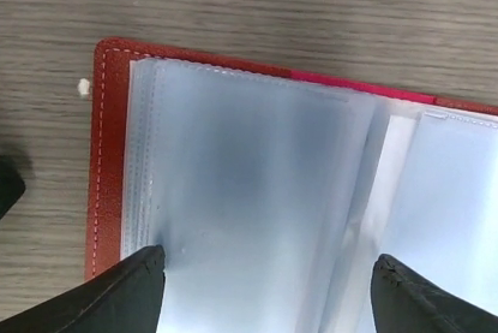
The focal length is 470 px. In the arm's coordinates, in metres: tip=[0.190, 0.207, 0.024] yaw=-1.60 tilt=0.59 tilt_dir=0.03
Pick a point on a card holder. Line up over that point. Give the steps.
Card holder: pixel (244, 160)
Where the gripper would land: (266, 260)
Error right in the picture ≈ -0.007 m
Error up in the picture ≈ 0.033 m
Picture right, in the arm's axes = (cos(yaw), sin(yaw)) = (cos(-1.60), sin(-1.60)) = (-0.029, -1.000)
Picture up, in the arm's axes = (-sin(yaw), cos(yaw)) = (1.000, -0.029)
Move = error right × picture right + error up × picture up = -0.007 × (-0.029, -1.000) + 0.033 × (1.000, -0.029) = (0.033, 0.006) m
Target = tip + move = (0.190, 0.207) + (0.033, 0.006) = (0.223, 0.213) m
Distance to move = √(0.033² + 0.006²) = 0.034 m
Lined up already (within 0.02 m)? 0.034 ≥ 0.02, so no
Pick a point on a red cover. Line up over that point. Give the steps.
Red cover: pixel (117, 52)
Where the gripper would land: (266, 260)
Error right in the picture ≈ -0.046 m
Error up in the picture ≈ 0.064 m
Picture right, in the arm's axes = (cos(yaw), sin(yaw)) = (cos(-1.60), sin(-1.60)) = (-0.029, -1.000)
Picture up, in the arm's axes = (-sin(yaw), cos(yaw)) = (1.000, -0.029)
Move = error right × picture right + error up × picture up = -0.046 × (-0.029, -1.000) + 0.064 × (1.000, -0.029) = (0.065, 0.044) m
Target = tip + move = (0.190, 0.207) + (0.065, 0.044) = (0.255, 0.251) m
Distance to move = √(0.065² + 0.044²) = 0.078 m
Lined up already (within 0.02 m)? 0.078 ≥ 0.02, so no
